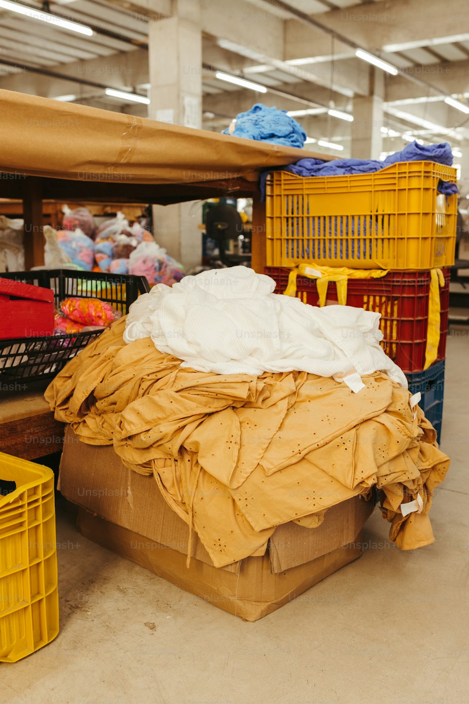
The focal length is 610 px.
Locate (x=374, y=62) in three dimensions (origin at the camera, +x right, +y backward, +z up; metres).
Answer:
(2.34, -10.24, 4.83)

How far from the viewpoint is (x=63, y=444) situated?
2.17m

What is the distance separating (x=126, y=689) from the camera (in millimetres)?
1484

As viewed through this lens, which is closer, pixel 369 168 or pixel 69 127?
pixel 69 127

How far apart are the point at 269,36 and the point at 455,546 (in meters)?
9.38

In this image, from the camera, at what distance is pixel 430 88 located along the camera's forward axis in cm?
1399

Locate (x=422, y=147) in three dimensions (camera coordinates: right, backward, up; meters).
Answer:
(0.78, -2.55, 0.85)

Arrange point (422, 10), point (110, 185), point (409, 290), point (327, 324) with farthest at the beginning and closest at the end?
point (422, 10) > point (110, 185) > point (409, 290) > point (327, 324)

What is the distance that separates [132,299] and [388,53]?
11.1m

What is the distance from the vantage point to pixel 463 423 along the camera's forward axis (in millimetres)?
3588

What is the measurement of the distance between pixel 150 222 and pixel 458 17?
521 cm

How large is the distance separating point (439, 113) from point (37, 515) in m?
17.2

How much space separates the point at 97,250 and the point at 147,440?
16.6 feet

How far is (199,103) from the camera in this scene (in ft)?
24.9

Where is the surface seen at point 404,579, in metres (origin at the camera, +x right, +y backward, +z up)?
(0.55, -1.98, -0.73)

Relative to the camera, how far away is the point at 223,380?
1738mm

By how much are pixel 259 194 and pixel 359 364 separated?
1.51m

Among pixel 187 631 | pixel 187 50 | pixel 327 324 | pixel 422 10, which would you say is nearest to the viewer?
pixel 187 631

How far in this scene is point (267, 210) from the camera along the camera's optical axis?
9.75 ft

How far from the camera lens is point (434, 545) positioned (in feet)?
7.23

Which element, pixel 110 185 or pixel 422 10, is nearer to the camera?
pixel 110 185

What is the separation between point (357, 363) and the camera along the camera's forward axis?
1909 mm

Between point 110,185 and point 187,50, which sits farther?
point 187,50
